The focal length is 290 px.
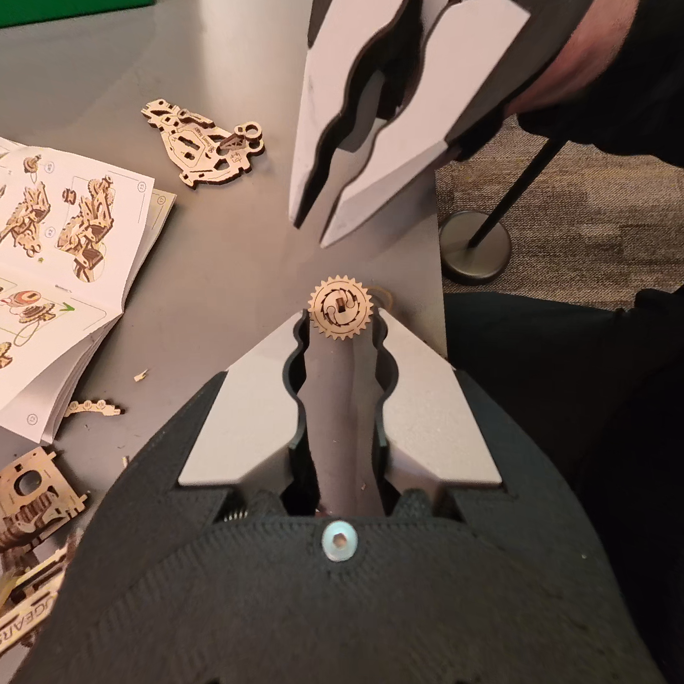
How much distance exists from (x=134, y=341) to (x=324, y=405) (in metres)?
0.13

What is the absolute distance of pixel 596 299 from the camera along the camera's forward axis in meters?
0.86

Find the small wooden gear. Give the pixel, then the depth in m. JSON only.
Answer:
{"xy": [342, 309], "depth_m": 0.152}

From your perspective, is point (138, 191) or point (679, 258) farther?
point (679, 258)

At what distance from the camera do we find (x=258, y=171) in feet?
0.67

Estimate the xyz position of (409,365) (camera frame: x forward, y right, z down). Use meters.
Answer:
(0.095, 0.023, 0.008)

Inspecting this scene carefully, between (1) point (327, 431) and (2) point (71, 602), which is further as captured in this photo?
(1) point (327, 431)

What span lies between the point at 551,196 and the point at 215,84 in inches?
42.60

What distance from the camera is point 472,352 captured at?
0.752 feet

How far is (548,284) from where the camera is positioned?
878 mm

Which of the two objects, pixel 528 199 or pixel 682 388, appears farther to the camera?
pixel 528 199

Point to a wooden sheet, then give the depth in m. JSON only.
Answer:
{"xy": [18, 614], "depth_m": 0.113}

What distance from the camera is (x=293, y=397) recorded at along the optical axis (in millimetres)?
84

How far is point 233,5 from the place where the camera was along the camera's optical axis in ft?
0.76

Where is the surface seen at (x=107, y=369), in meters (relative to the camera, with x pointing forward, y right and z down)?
(0.183, -0.150, 0.018)

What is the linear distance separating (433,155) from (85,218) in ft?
0.72

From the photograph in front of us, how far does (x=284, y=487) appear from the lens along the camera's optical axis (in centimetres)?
7.4

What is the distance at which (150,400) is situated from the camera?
0.18 metres

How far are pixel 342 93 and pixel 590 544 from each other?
0.15m

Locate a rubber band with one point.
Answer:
[385,297]
